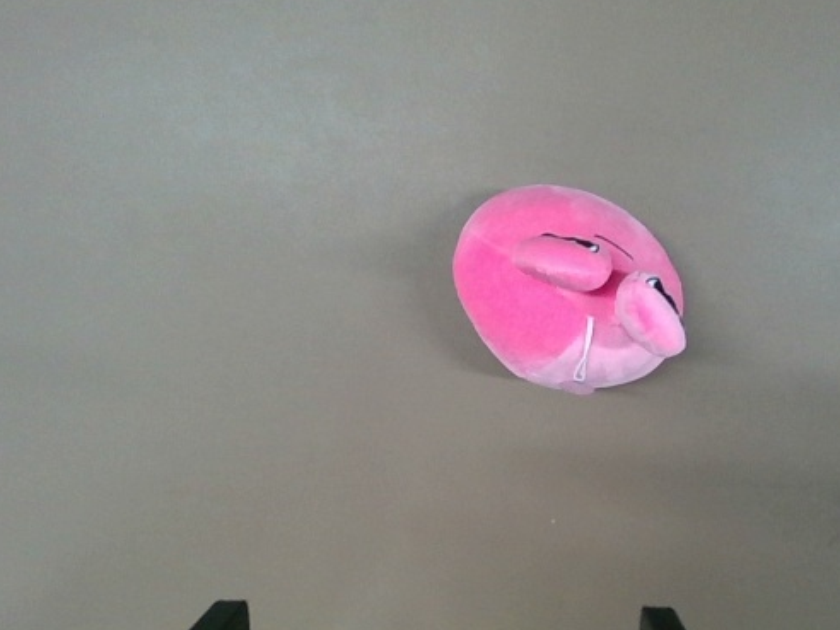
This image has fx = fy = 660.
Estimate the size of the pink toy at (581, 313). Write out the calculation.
Real size ≈ 16.3 cm
Edge pixels: (519, 188), (617, 383)
Size in the image = √((617 − 519)² + (383 − 188)²) = 218 px
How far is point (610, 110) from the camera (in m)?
0.551
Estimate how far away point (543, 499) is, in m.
0.631
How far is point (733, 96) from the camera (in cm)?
54.4
